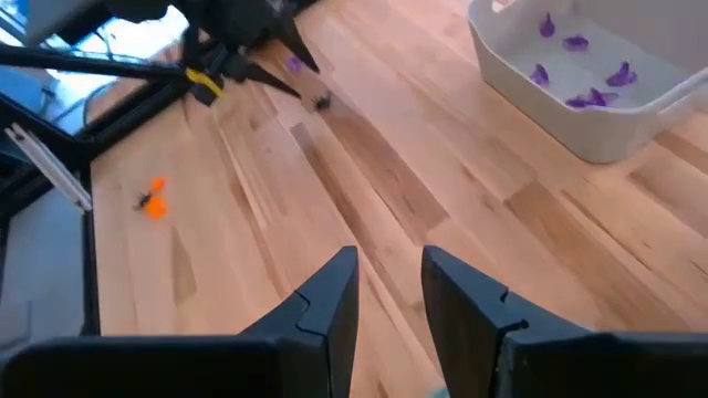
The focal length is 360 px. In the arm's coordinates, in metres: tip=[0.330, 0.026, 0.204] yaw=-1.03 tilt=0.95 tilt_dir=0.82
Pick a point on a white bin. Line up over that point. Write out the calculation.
White bin: pixel (643, 32)
Where the gripper would land: (475, 354)
Offset right in the image ≈ 0.204 m
Offset up in the image ≈ 0.274 m
Image right, in the arm's axes = (cos(yaw), sin(yaw)) = (cos(-1.03), sin(-1.03)) = (0.515, -0.857)
Image up, in the arm's axes = (-sin(yaw), cos(yaw)) = (0.857, 0.515)
Move = offset right × image right + offset up × image up = 0.204 × (0.515, -0.857) + 0.274 × (0.857, 0.515) = (0.340, -0.034) m
Target = tip + move = (0.330, 0.026) + (0.340, -0.034) = (0.670, -0.008) m
Distance to move = √(0.340² + (-0.034)²) = 0.342 m
Lined up before the move (within 0.02 m)? 0.342 ≥ 0.02, so no
